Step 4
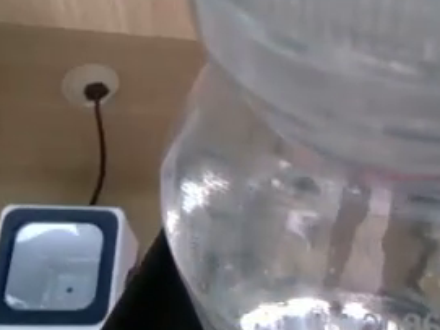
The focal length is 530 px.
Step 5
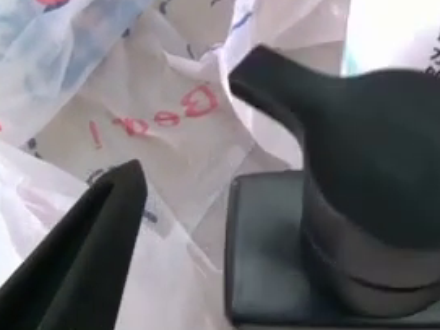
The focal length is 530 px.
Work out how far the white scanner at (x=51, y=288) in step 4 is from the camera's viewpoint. about 40 cm
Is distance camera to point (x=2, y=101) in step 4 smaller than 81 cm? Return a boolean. true
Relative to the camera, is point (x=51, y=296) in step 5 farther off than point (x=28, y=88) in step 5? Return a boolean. false
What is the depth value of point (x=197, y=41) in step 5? about 25 cm
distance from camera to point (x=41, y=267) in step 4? about 41 cm
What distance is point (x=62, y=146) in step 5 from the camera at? about 23 cm
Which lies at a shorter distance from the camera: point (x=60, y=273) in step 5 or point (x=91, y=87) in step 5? point (x=60, y=273) in step 5
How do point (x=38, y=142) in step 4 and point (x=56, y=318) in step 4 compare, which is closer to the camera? point (x=56, y=318) in step 4
